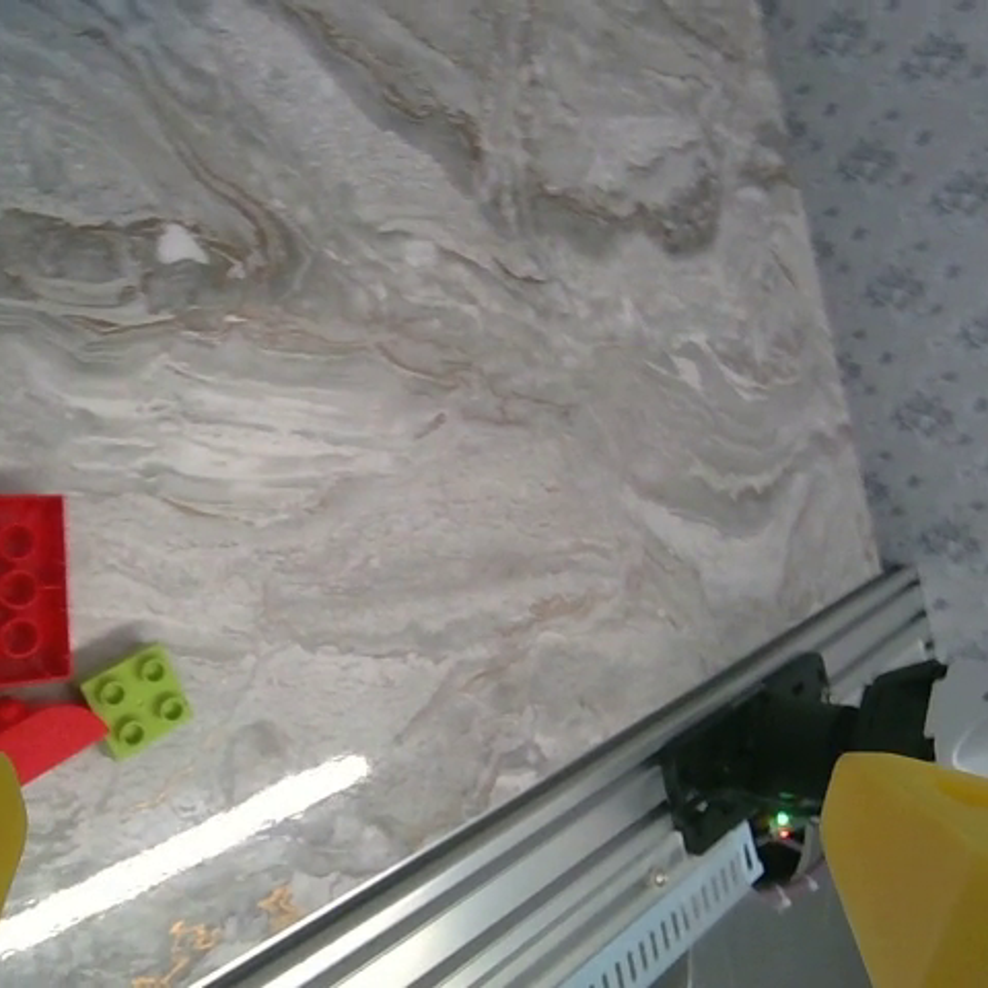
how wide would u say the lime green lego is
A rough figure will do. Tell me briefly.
Best guess: 0.03 m.

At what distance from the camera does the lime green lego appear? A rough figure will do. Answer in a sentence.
The lime green lego sits about 0.29 m away.

